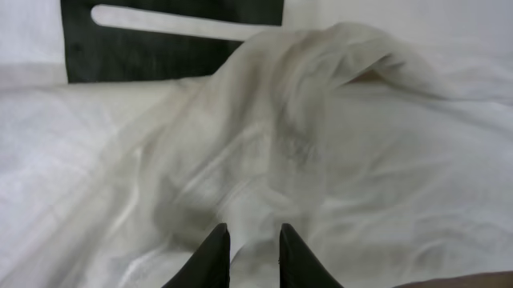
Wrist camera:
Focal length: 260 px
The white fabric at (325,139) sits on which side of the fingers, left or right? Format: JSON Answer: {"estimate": "right"}
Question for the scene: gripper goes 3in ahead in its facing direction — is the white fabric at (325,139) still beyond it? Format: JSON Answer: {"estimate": false}
